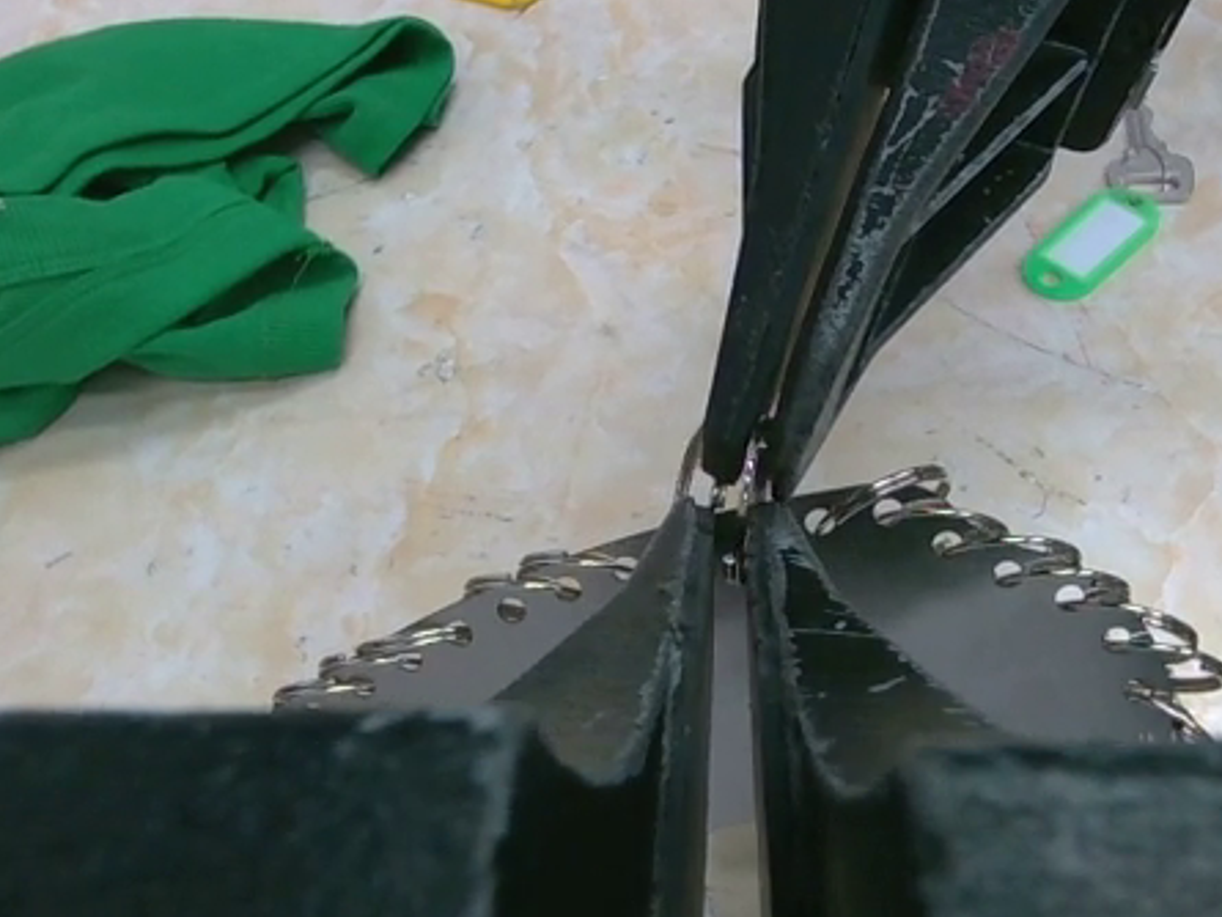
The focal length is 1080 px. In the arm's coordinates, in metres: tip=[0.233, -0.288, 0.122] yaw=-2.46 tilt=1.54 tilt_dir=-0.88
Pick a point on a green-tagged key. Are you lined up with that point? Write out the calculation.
Green-tagged key: pixel (1113, 226)
Going straight down, the gripper lands at: (840, 789)
Error right in the image: about 0.090 m
Error up in the image: about 0.160 m
Image right, in the arm's axes = (cos(yaw), sin(yaw)) = (cos(-2.46), sin(-2.46)) = (-0.777, -0.630)
Image up, in the arm's axes = (-sin(yaw), cos(yaw)) = (0.630, -0.777)
Move = error right * image right + error up * image up = 0.090 * (-0.777, -0.630) + 0.160 * (0.630, -0.777) = (0.031, -0.181) m
Goal = tip + move = (0.233, -0.288) + (0.031, -0.181) = (0.264, -0.469) m
Length of the move = sqrt(0.031^2 + (-0.181)^2) = 0.184 m
Lined up (within 0.02 m)? 0.184 >= 0.02, so no
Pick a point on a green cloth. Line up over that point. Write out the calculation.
Green cloth: pixel (75, 212)
Going straight down, the gripper lands at: (840, 789)
Error right in the image: about -0.196 m
Error up in the image: about 0.145 m
Image right, in the arm's axes = (cos(yaw), sin(yaw)) = (cos(-2.46), sin(-2.46)) = (-0.777, -0.630)
Image up, in the arm's axes = (-sin(yaw), cos(yaw)) = (0.630, -0.777)
Move = error right * image right + error up * image up = -0.196 * (-0.777, -0.630) + 0.145 * (0.630, -0.777) = (0.244, 0.011) m
Goal = tip + move = (0.233, -0.288) + (0.244, 0.011) = (0.477, -0.277) m
Length of the move = sqrt(0.244^2 + 0.011^2) = 0.244 m
Lined up before the move (within 0.02 m)? 0.244 >= 0.02, so no
